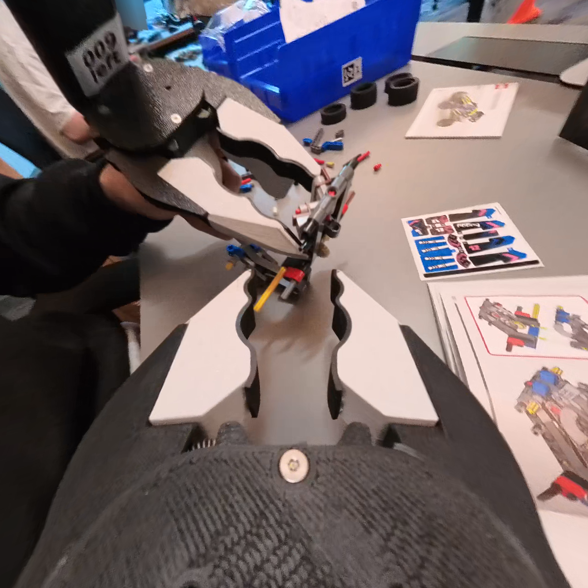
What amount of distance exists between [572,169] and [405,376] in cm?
31.0

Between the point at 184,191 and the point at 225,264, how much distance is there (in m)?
0.132

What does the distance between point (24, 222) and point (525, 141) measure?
1.711 feet

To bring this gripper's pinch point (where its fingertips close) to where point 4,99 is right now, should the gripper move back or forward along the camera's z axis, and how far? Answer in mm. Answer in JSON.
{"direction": "forward", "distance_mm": 721}

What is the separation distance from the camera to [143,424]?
60 millimetres

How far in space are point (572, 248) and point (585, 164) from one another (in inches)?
4.41

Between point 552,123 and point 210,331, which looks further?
point 552,123

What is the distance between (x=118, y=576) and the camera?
3.7cm

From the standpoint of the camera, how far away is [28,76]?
2.648ft

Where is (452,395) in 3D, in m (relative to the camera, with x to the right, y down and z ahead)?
(0.043, 0.028, 0.068)

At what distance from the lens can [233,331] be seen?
0.088 metres

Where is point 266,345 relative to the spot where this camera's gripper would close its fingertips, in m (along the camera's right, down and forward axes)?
(-0.023, 0.057, 0.053)

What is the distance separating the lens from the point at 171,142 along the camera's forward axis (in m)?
0.153

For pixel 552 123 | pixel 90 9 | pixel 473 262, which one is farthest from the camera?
pixel 552 123

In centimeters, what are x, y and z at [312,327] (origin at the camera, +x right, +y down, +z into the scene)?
(1.6, 2.8, 20.4)

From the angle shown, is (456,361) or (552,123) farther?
(552,123)

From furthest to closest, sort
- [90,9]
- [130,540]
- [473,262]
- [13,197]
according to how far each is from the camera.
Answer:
[13,197] → [473,262] → [90,9] → [130,540]

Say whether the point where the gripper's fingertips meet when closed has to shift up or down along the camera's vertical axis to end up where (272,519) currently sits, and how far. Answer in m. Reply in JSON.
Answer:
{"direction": "down", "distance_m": 0.054}

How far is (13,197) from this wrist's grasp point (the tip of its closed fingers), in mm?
297

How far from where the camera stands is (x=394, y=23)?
1.353 ft

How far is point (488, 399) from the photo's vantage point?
130 mm

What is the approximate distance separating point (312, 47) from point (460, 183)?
12.84 inches

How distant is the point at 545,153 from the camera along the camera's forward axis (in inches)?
9.85

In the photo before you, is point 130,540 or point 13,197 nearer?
point 130,540

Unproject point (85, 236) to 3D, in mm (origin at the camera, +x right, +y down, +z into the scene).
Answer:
(-207, -57, 245)

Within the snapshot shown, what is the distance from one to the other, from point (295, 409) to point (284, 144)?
0.177m

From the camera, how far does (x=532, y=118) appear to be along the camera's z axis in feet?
0.945
